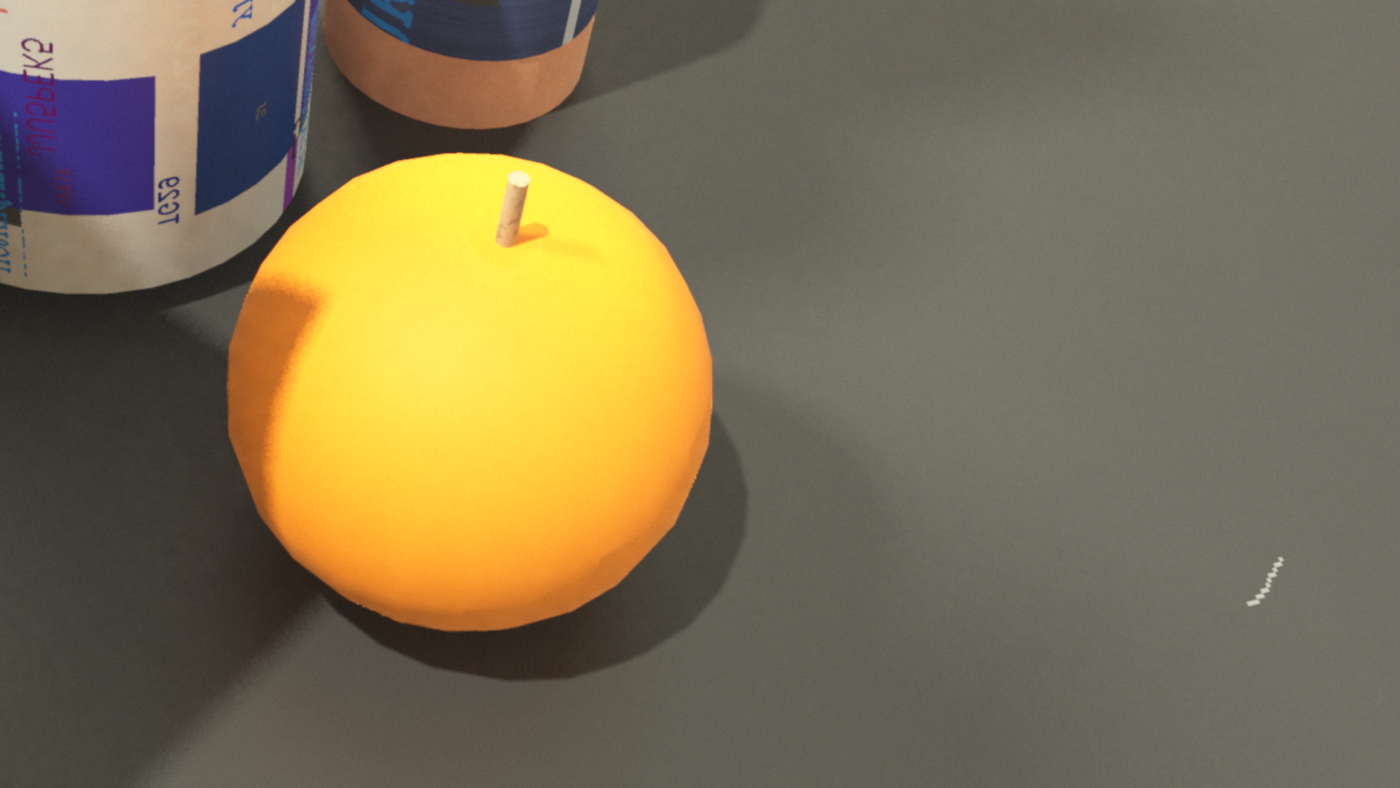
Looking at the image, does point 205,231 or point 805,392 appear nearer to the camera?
point 205,231

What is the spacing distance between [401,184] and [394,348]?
0.025m

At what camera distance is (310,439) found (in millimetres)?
216

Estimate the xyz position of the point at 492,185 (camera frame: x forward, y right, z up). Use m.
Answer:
(0.228, -0.025, 0.025)

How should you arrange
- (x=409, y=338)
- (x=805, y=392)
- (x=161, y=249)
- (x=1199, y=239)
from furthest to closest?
(x=1199, y=239), (x=805, y=392), (x=161, y=249), (x=409, y=338)

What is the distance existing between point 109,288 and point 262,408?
2.29 inches

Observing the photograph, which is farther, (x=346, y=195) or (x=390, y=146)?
(x=390, y=146)

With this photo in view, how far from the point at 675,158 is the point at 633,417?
109mm

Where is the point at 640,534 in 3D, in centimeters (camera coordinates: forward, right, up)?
(22.9, -0.7, -1.7)

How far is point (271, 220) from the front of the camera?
0.281 meters

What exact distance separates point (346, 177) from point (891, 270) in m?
0.091

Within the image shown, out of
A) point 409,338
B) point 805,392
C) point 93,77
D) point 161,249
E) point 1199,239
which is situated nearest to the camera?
point 409,338

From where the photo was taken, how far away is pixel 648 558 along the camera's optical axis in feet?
0.876

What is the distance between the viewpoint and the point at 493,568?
0.220 meters

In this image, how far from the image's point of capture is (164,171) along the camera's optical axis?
25.3cm

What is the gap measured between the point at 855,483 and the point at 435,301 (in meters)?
0.091

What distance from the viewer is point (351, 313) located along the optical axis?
0.706ft

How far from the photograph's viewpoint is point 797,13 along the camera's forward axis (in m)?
0.353

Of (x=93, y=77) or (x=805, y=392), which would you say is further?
(x=805, y=392)

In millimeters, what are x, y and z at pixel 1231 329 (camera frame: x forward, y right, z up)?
(325, 92, 11)

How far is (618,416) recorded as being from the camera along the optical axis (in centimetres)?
21.9

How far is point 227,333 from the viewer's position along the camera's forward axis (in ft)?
0.903

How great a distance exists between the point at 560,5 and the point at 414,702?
11.7 centimetres
